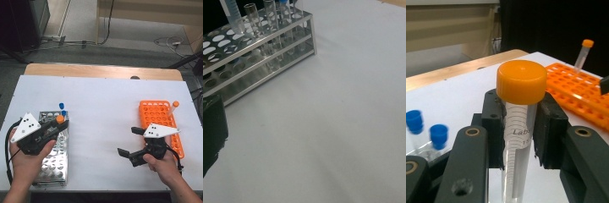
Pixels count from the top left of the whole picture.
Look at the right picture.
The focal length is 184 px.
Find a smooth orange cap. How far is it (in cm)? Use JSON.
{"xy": [521, 81], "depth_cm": 7.9}
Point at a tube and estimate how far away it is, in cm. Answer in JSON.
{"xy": [517, 143], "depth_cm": 9.5}
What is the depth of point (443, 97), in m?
0.41
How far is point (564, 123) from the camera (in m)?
0.08
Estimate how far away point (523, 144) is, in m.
0.10
